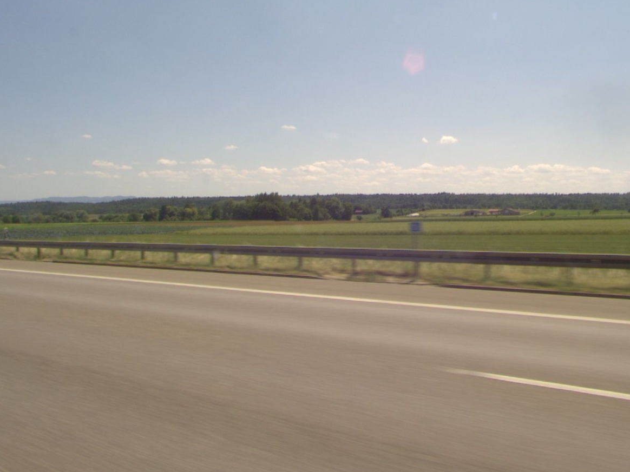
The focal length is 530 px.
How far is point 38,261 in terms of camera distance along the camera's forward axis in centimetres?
2437

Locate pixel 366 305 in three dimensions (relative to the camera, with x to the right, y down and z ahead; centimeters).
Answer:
(100, 127, 1012)

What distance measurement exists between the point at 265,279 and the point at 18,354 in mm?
8732

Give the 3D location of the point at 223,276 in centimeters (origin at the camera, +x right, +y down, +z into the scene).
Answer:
(-270, 115, 1659)

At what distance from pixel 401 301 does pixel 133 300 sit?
5.49 meters

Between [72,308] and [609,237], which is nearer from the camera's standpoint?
[72,308]

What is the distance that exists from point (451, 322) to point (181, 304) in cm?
539

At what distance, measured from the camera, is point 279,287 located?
13.4 m

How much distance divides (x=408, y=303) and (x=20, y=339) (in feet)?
20.8

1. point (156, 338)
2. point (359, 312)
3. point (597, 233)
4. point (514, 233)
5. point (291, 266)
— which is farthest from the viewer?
point (514, 233)

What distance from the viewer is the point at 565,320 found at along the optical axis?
8061mm

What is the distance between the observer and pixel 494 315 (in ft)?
28.4

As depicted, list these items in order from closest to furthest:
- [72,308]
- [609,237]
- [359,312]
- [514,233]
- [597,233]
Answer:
[359,312]
[72,308]
[609,237]
[597,233]
[514,233]

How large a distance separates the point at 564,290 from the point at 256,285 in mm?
7467

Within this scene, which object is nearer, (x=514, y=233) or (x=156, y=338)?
(x=156, y=338)

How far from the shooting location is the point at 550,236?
187 feet

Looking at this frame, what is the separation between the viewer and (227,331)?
7.93 m

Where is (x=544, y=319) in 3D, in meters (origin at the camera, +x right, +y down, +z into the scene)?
(3.68, 1.29, 8.18)

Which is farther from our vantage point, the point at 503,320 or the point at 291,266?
the point at 291,266

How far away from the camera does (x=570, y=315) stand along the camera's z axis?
336 inches

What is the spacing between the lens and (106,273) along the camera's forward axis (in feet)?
58.6

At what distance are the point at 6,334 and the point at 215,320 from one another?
9.19 ft

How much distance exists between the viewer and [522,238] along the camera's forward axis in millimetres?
56196
